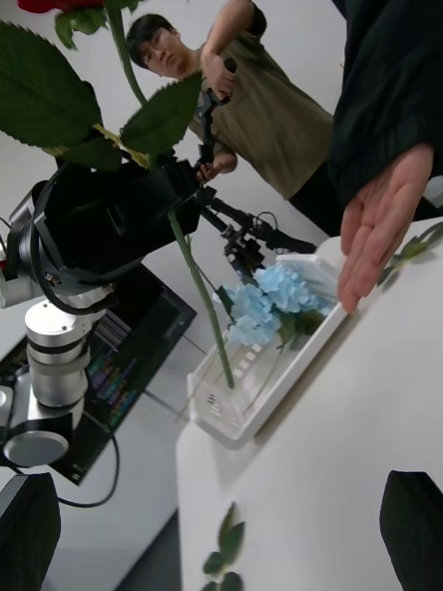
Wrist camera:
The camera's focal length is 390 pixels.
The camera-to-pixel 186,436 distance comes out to 1.07 m.
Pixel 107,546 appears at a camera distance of 2.55 m.
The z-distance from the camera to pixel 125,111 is 2.27 m.
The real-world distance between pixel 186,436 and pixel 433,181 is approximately 2.17 m.
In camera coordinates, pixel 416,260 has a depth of 0.64 m.
